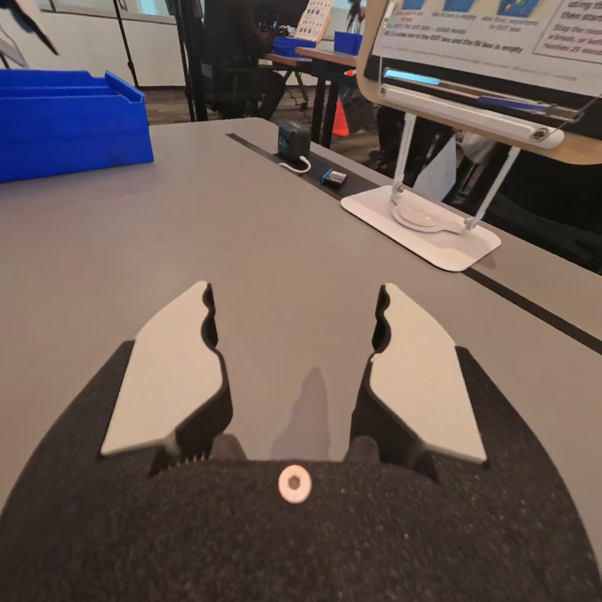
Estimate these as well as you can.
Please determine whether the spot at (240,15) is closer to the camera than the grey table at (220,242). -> No
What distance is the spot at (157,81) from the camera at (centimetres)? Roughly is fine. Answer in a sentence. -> The camera is 405 centimetres from the spot at (157,81).
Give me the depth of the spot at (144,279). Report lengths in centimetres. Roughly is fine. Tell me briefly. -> Roughly 28 centimetres.
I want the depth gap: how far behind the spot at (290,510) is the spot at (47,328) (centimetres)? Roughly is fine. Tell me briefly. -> Looks like 18 centimetres.
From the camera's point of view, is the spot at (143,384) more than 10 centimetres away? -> No
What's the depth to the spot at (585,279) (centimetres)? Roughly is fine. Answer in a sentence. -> Its depth is about 38 centimetres.
